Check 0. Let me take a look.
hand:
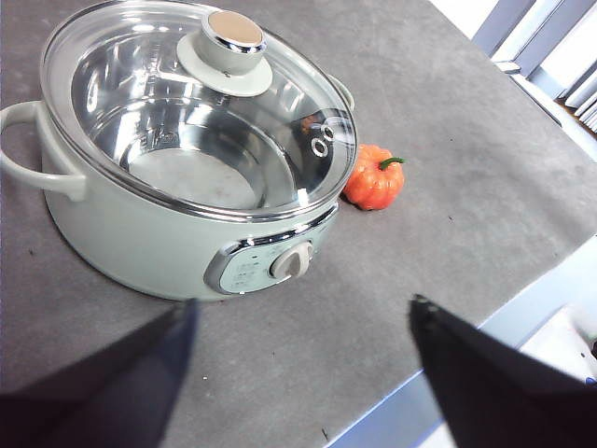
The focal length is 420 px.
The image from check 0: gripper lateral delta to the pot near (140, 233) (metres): 0.11 left
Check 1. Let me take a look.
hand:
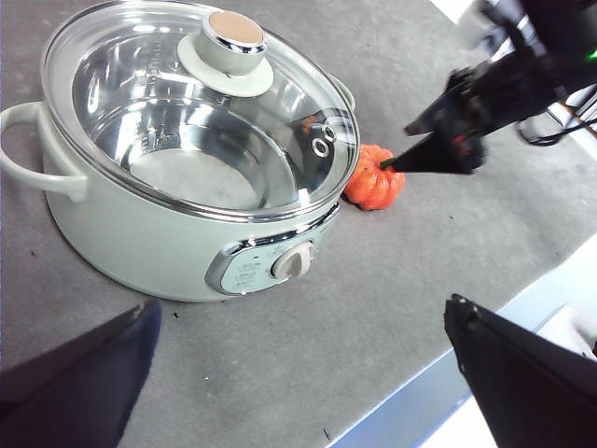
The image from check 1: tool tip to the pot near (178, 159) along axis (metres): 0.33
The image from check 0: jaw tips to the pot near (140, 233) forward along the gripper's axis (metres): 0.15
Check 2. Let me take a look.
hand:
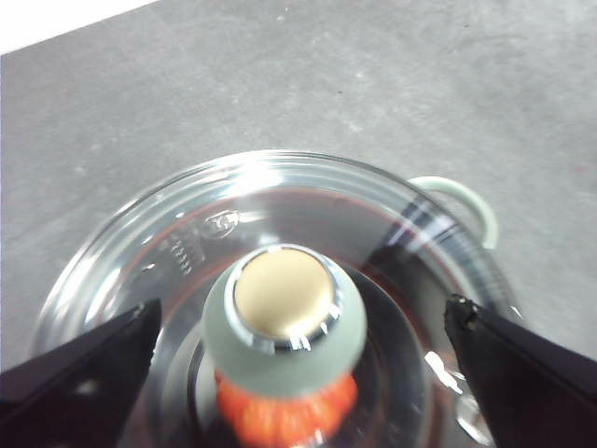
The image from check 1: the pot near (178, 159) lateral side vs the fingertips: left
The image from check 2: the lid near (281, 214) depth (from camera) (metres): 0.28
